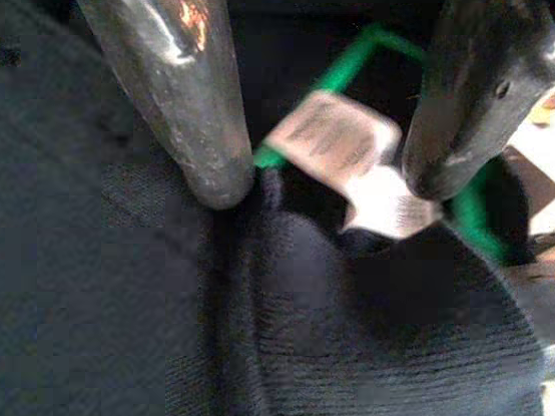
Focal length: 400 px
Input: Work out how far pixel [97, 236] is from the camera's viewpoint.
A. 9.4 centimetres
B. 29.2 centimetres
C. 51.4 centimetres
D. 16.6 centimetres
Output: A
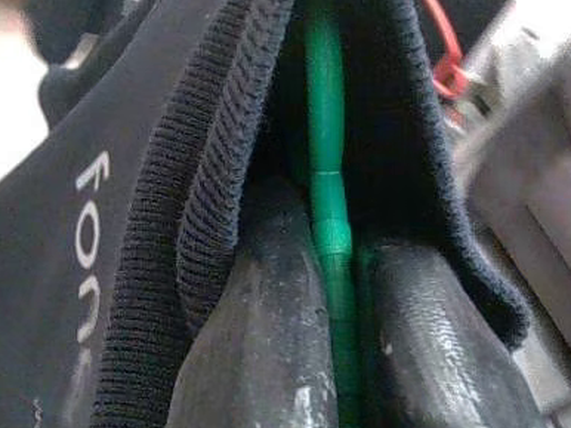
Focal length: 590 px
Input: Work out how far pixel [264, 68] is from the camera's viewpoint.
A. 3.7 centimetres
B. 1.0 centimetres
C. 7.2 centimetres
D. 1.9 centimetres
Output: C
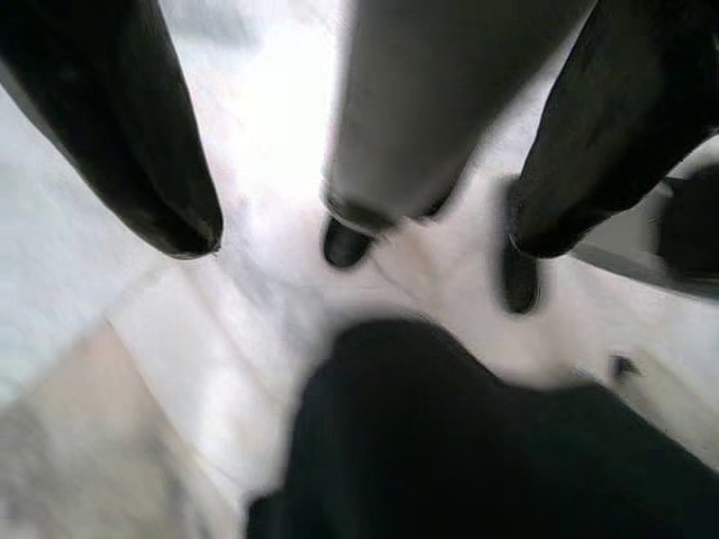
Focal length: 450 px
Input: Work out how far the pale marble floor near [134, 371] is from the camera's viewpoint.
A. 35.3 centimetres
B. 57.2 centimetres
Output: B
